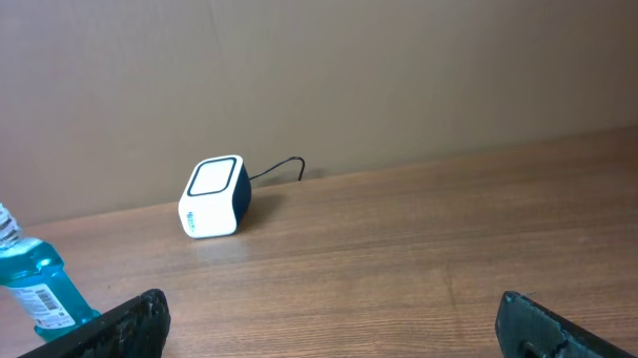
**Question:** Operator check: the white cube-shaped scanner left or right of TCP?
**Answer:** Easy: left.

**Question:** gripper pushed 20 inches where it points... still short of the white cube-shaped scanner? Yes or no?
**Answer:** no

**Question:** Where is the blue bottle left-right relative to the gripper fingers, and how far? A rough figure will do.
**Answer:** 11 inches to the left, roughly.

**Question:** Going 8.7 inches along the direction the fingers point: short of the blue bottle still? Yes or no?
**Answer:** no

